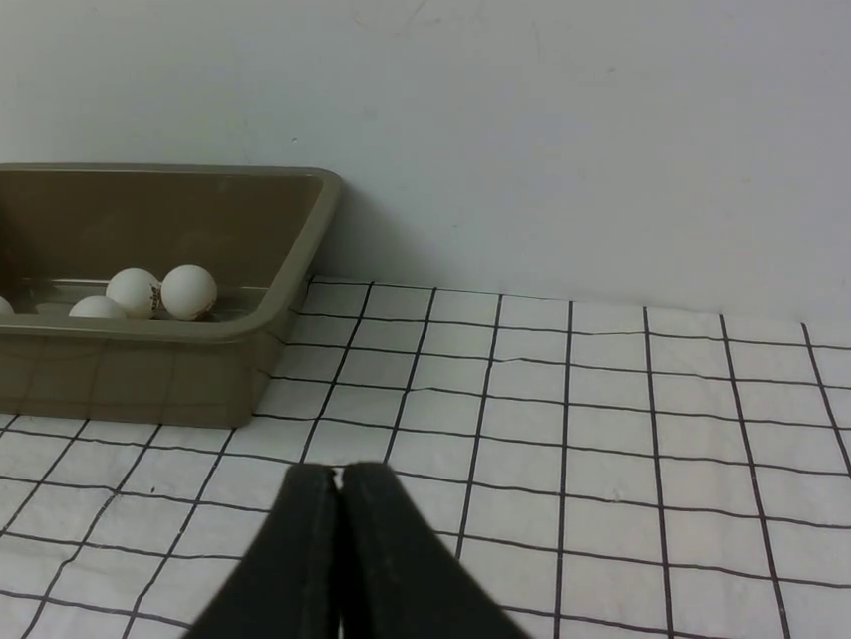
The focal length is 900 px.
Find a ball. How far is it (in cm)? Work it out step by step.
Location: (190, 291)
Endpoints: (160, 293), (216, 293)
Apparent size = 216 − 160 = 56 px
Physical size ≈ 3.9 cm
Depth = focal length × physical size / apparent size = 900 × 3.9 / 56 = 62.7 cm
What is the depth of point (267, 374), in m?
0.568
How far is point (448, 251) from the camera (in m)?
0.658
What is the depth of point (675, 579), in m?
0.420
